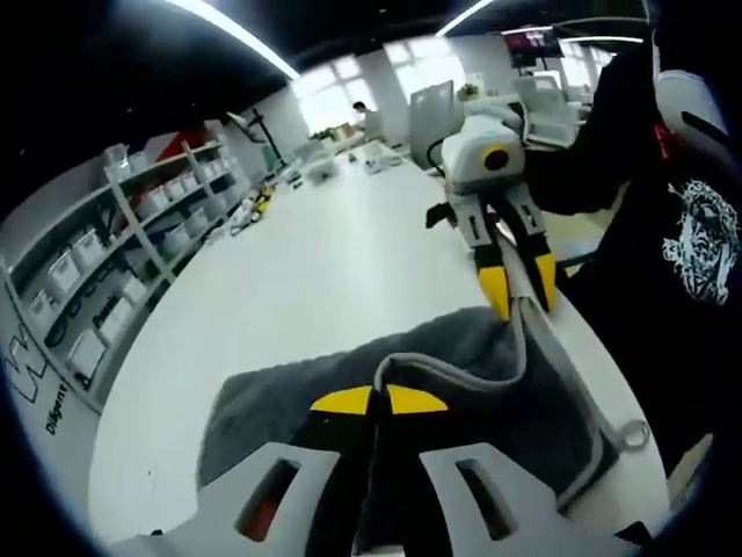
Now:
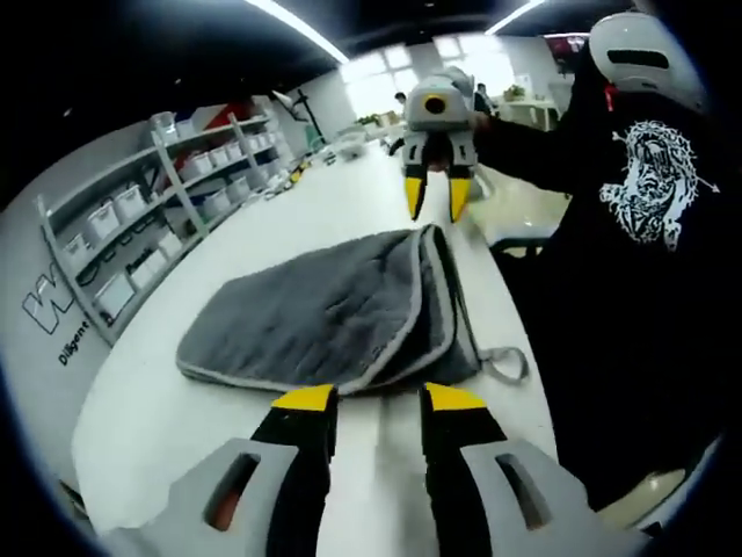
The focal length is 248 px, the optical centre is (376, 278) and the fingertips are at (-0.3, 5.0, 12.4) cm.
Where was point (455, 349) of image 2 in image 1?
[606, 449]
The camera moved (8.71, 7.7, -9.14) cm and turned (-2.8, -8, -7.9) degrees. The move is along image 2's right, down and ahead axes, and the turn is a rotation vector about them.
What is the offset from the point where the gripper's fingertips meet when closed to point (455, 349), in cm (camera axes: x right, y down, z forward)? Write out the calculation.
Match in image 1: (606, 449)
Lens distortion: too large to triangulate
Estimated depth: about 14.7 cm
Right of the camera: about 5.0 cm
Down from the camera: about 4.5 cm
From the fingertips = (right, down, depth) - fingertips = (5.0, 4.5, 14.7) - (-0.3, 5.0, 12.4) = (5.3, -0.5, 2.3) cm
Is that point where the fingertips would close? no
